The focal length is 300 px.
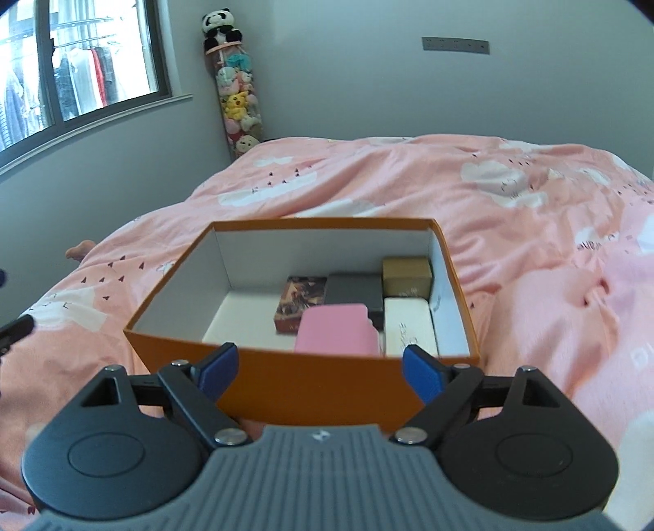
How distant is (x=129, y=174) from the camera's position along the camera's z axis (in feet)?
4.34

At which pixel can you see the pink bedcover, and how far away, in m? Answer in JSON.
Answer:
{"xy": [471, 195], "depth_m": 0.480}

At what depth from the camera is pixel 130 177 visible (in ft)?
4.38

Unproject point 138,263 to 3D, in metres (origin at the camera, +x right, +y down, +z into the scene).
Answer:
(-0.338, -0.022, 0.491)

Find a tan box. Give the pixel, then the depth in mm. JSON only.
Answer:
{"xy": [406, 272], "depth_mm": 355}

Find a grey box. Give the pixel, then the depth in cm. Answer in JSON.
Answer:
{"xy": [352, 287], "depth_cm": 38.2}

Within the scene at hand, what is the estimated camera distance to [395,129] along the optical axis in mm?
1805

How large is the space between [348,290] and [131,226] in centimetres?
50.8

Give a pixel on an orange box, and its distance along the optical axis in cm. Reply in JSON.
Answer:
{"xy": [327, 388], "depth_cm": 21.9}

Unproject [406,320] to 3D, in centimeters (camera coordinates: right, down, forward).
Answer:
(9.4, 5.1, 33.4)

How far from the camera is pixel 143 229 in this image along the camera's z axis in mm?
564

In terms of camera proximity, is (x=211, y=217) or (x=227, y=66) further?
(x=227, y=66)

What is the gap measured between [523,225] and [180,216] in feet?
2.20

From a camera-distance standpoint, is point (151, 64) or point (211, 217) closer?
point (211, 217)

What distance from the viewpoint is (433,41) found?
1.37 metres

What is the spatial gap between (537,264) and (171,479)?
494mm

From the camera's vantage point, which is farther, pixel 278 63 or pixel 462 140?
pixel 278 63

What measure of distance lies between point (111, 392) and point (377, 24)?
212.2 centimetres

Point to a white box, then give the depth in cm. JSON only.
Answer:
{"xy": [408, 327], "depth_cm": 32.5}

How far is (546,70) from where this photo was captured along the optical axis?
1180mm

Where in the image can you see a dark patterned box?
(301, 303)

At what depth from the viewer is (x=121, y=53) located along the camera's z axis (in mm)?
1352

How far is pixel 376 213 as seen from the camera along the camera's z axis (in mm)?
486
